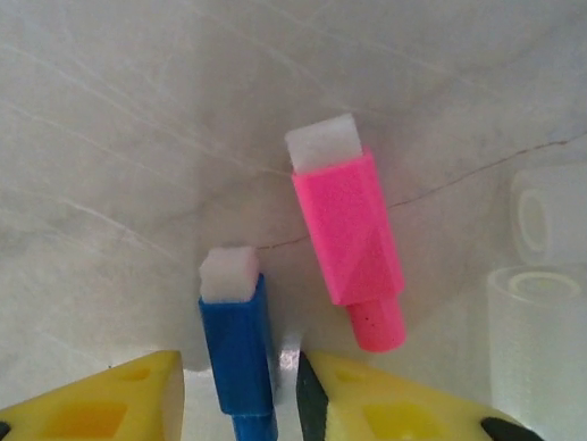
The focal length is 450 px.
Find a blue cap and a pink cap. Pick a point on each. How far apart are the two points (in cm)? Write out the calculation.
Blue cap: pixel (239, 347), depth ≈ 8.0 cm
Pink cap: pixel (349, 233), depth ≈ 7.2 cm
Offset in the image plane ≈ 2.7 cm
Depth offset = 8.0 - 7.2 = 0.8 cm
Total distance = √(offset in the image plane² + depth offset²) = √(2.7² + 0.8²) = 2.8 cm
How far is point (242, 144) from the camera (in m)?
0.081
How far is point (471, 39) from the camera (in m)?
0.069
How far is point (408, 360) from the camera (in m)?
0.088
